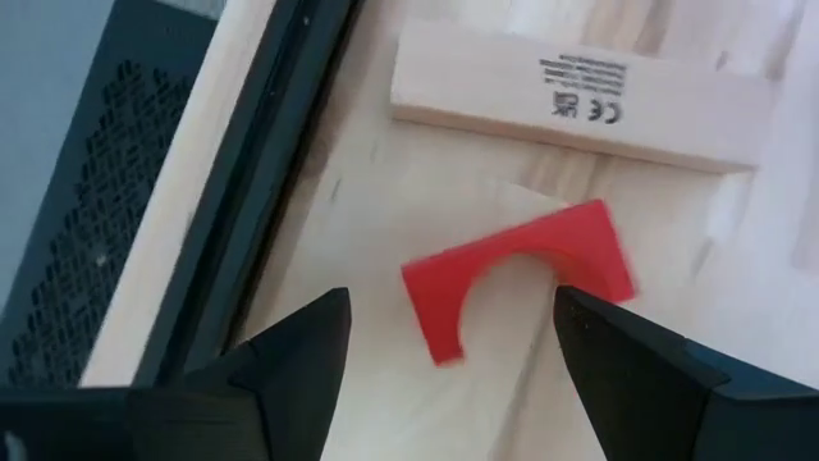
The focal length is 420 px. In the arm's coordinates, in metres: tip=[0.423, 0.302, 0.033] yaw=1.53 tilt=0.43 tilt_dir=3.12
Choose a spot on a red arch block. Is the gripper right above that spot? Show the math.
Red arch block: pixel (570, 237)
Where the gripper would land: (450, 305)
Gap right in the picture ≈ 0.034 m
Gap up in the picture ≈ 0.018 m
Picture right, in the arm's axes = (cos(yaw), sin(yaw)) = (cos(1.53), sin(1.53)) = (0.041, 0.999)
Picture up, in the arm's axes = (-sin(yaw), cos(yaw)) = (-0.999, 0.041)
Move = gap right × picture right + gap up × picture up = 0.034 × (0.041, 0.999) + 0.018 × (-0.999, 0.041) = (-0.017, 0.035) m
Goal = tip + move = (0.423, 0.302) + (-0.017, 0.035) = (0.406, 0.337) m
Distance to move = √((-0.017)² + 0.035²) = 0.039 m
Lined up (within 0.02 m)? 0.039 ≥ 0.02, so no
